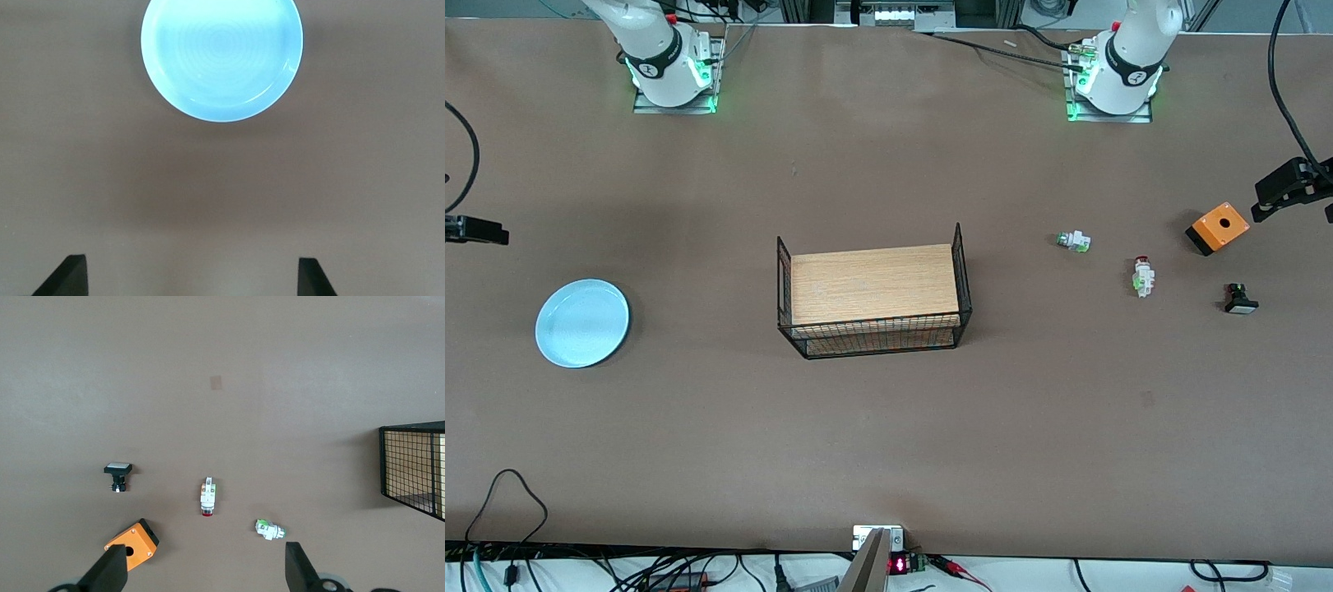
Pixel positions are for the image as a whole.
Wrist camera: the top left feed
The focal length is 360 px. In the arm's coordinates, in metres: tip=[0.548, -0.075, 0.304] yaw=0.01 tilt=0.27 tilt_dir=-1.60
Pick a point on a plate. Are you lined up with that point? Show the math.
Plate: pixel (222, 40)
Spot straight below the gripper: (210, 90)
Offset right in the picture ≈ 0.016 m
Offset up in the picture ≈ 0.061 m
Picture right, in the arm's axes = (cos(yaw), sin(yaw)) = (cos(0.01), sin(0.01)) = (1.000, 0.010)
Picture up, in the arm's axes = (-sin(yaw), cos(yaw)) = (-0.010, 1.000)
Move = offset right * picture right + offset up * picture up = 0.016 * (1.000, 0.010) + 0.061 * (-0.010, 1.000) = (0.015, 0.061) m
New position = tip + move = (0.548, -0.075) + (0.015, 0.061) = (0.563, -0.014) m
Distance to move = sqrt(0.015^2 + 0.061^2) = 0.063 m
Lined up (within 0.02 m)? 0.063 >= 0.02, so no
